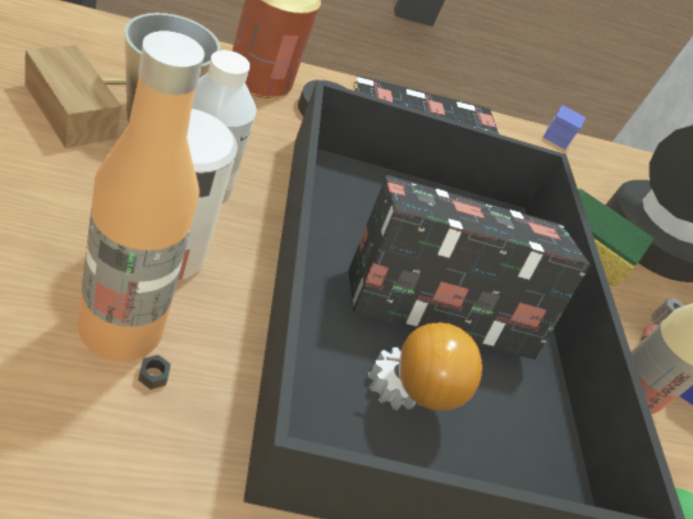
Is the bottle near column 692, row 343 more remote from the camera than the point at column 590, row 244? -> No.
Can you tell how far the point at column 104, row 322 is from the camera? -> Approx. 445mm.
How far back from the lens is the box near column 463, row 267? -> Approx. 532mm.
does the point at column 197, row 5 sit closer to the lens than the point at column 390, row 347 does -> No.
Of the two, the point at column 258, row 73 and the point at column 579, row 417, which one is farther back? -> The point at column 258, row 73.
190mm — is the nut near column 157, row 364 closer than that to the camera? -> No.
Estimate depth: the point at column 434, row 211. -> Approx. 525mm.
How far do you reckon the bottle near column 692, row 343 is from the box near column 463, row 267? -> Approx. 173mm.
